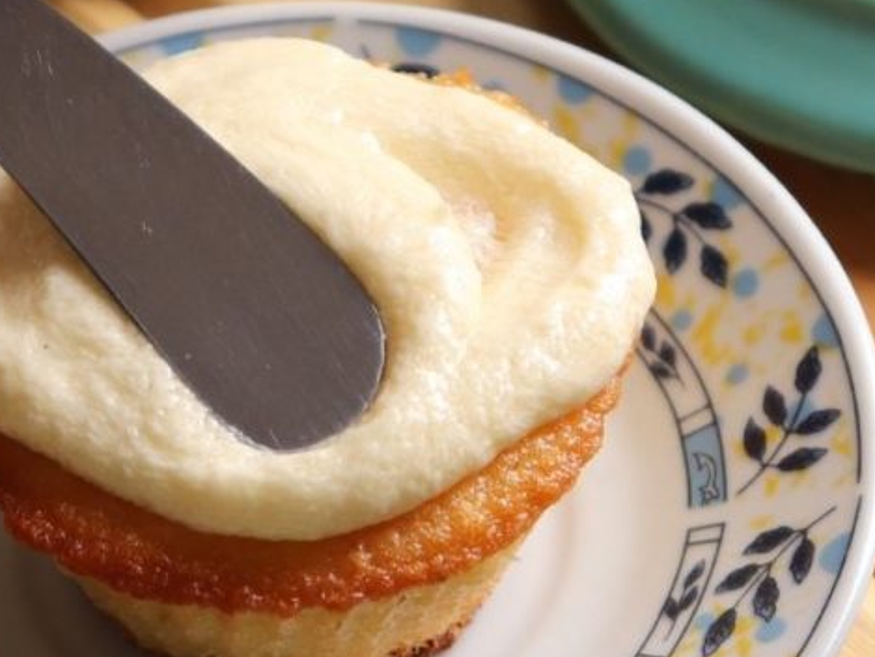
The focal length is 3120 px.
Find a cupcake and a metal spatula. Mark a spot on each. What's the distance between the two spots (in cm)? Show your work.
Cupcake: pixel (362, 497), depth ~ 29.3 cm
Metal spatula: pixel (116, 170), depth ~ 30.8 cm
Gap in the image plane ~ 3.9 cm
Depth gap = 30.8 - 29.3 = 1.5 cm
Total distance = sqrt(gap in the image plane**2 + depth gap**2) = sqrt(3.9**2 + 1.5**2) = 4.2 cm
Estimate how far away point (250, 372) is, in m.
0.299
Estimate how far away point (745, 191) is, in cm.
33.7
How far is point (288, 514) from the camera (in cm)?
29.3
